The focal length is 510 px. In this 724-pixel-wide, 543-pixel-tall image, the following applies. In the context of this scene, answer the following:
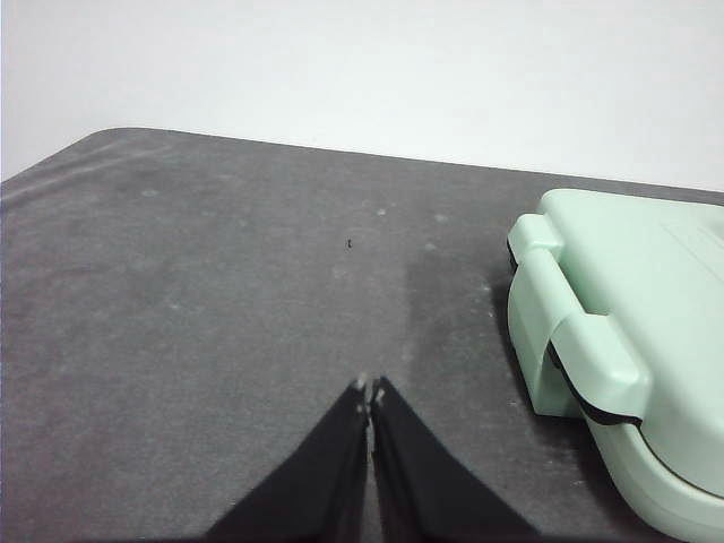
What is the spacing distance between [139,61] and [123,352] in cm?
48.0

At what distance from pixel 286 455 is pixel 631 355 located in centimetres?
17.3

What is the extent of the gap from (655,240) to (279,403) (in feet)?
0.820

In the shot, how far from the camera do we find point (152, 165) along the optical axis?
0.598 metres

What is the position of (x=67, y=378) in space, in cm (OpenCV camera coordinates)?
(-17.3, 6.1, 29.5)

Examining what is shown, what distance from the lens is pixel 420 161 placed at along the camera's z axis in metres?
0.706

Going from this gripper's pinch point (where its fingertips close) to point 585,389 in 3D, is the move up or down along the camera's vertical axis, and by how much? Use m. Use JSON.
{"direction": "down", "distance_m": 0.023}

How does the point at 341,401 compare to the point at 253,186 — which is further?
the point at 253,186

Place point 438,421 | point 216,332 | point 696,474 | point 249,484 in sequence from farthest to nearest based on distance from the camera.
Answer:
point 216,332 → point 438,421 → point 249,484 → point 696,474

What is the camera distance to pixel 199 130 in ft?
2.282

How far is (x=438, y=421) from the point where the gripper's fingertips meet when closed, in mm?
183

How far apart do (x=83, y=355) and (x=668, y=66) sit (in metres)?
0.720

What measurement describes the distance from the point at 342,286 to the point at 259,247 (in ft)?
0.301

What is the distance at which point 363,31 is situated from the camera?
63.4 centimetres

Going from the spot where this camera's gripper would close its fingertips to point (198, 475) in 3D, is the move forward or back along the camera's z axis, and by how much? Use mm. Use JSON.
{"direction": "forward", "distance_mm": 126}

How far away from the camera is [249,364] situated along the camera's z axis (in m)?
0.319

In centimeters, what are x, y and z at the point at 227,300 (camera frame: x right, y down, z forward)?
(-10.4, 2.1, 37.5)

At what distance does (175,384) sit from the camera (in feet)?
0.983

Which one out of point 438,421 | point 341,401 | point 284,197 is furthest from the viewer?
point 284,197

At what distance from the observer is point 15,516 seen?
8.76 inches

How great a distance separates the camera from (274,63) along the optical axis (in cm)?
65.3

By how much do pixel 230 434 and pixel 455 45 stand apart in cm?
55.3

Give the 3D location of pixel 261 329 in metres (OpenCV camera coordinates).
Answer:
(-0.074, 0.039, 0.350)

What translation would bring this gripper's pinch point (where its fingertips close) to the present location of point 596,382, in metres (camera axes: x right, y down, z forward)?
(0.099, 0.019, 0.104)

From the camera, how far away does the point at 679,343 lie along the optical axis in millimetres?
230

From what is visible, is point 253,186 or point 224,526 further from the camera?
point 253,186

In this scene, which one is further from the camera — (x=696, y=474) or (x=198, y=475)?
(x=198, y=475)
